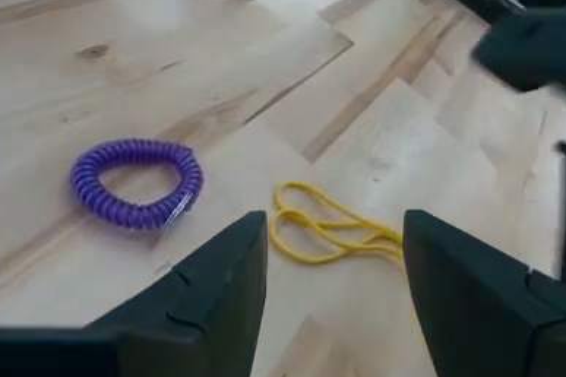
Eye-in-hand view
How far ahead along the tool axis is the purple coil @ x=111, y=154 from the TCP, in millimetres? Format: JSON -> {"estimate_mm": 97}
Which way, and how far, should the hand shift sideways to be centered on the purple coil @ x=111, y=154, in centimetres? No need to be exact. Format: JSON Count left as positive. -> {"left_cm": 9}
